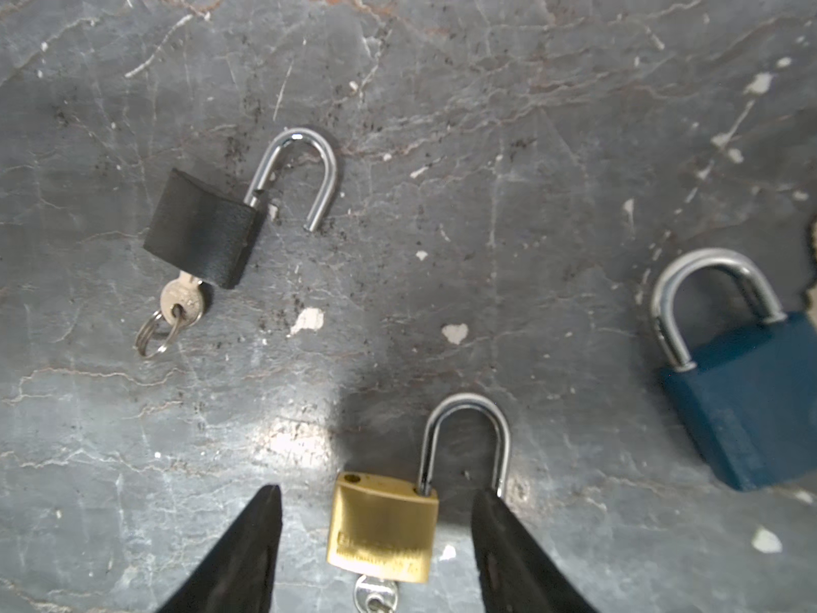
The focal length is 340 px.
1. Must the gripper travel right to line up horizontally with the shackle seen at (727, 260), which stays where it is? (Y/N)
Y
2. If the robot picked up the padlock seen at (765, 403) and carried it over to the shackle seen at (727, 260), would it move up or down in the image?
up
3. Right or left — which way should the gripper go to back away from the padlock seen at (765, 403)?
left
